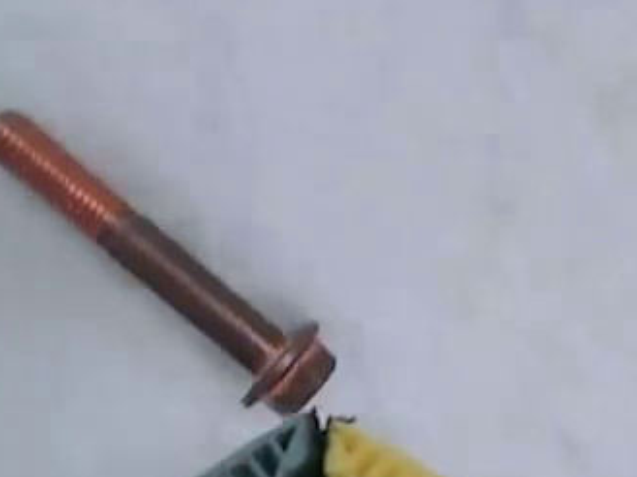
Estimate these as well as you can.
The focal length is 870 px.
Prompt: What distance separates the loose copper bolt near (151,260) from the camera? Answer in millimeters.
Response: I'd say 161 mm.

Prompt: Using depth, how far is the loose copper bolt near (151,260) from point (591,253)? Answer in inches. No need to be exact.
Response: The distance is about 3 in.

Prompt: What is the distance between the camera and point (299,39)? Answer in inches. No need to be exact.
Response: Depth: 6 in.

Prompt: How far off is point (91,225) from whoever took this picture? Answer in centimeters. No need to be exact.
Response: It's roughly 16 cm from the lens.

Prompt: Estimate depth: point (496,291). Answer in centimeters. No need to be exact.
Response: 16 cm from the camera.

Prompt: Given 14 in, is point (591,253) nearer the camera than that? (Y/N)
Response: Y.

